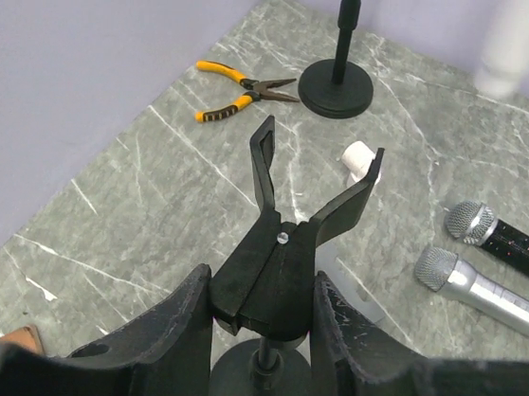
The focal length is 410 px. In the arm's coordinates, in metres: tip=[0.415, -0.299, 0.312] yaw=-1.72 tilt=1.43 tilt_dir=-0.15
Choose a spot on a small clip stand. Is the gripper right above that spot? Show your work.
Small clip stand: at (261, 284)
Going straight down, the gripper lands at: (267, 277)
Gap right in the image ≈ -0.001 m
Gap up in the image ≈ -0.007 m
Image right, in the arm's axes = (cos(yaw), sin(yaw)) = (cos(-1.72), sin(-1.72)) = (-0.149, -0.989)
Image up, in the arm's axes = (-sin(yaw), cos(yaw)) = (0.989, -0.149)
Move = gap right × image right + gap up × image up = -0.001 × (-0.149, -0.989) + (-0.007) × (0.989, -0.149) = (-0.007, 0.002) m
Goal = tip + move = (0.415, -0.299) + (-0.007, 0.002) = (0.408, -0.297) m
Distance to move = √((-0.007)² + 0.002²) = 0.007 m
Lined up (within 0.02 m)? 0.007 < 0.02, so yes
